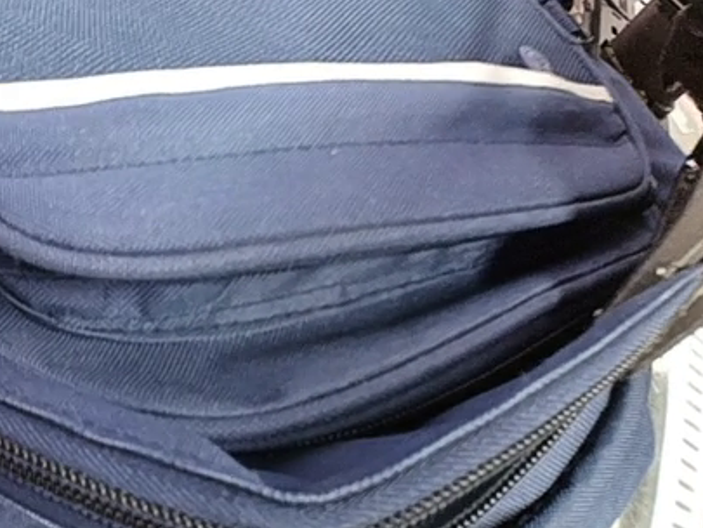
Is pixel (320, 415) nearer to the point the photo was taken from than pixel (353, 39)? Yes.
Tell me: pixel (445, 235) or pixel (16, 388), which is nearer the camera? pixel (16, 388)
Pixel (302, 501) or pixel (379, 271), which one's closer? pixel (302, 501)
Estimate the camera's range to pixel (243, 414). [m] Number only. 0.107
